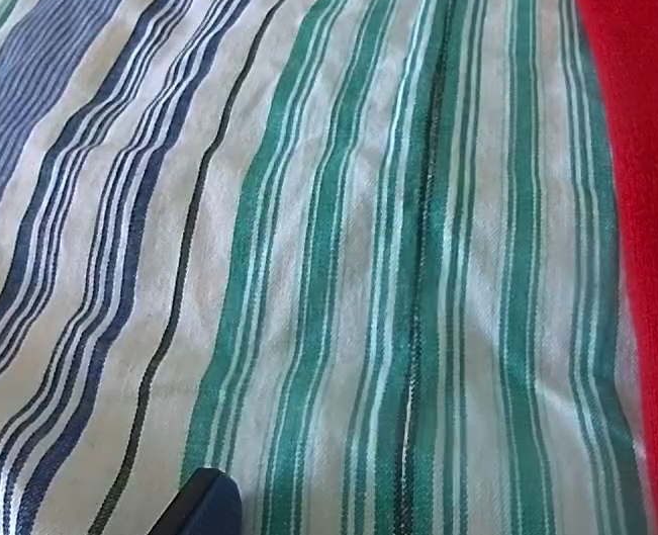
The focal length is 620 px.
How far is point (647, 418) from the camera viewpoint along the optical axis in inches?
4.16

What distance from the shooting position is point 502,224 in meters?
0.14

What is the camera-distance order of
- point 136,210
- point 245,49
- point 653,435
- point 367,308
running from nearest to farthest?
point 653,435 → point 367,308 → point 136,210 → point 245,49

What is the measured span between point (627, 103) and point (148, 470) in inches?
5.79

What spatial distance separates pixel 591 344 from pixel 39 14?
0.24 m

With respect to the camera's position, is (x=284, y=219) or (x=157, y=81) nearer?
(x=284, y=219)

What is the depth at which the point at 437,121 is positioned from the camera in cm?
15.6

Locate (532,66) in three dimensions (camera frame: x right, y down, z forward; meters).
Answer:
(0.056, -0.058, 0.165)

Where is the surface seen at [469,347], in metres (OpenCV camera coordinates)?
(0.028, 0.016, 0.122)

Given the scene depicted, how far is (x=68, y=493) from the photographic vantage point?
0.11 m

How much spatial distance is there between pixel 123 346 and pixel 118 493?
1.34 inches

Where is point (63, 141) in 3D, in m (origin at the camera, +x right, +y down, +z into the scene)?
(-0.083, -0.038, 0.176)

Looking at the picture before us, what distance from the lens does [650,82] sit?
154 mm

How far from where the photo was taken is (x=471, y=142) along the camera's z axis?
151mm

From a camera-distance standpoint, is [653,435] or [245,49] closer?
[653,435]

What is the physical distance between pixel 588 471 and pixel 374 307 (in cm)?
5.5

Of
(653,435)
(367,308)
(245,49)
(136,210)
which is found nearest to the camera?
(653,435)

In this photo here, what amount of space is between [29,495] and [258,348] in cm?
5.9

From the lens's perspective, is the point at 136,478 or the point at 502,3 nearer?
the point at 136,478

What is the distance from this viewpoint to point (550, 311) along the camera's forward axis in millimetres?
124

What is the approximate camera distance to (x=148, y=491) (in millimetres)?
113

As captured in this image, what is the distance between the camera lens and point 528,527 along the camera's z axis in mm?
98

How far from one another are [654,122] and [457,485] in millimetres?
108
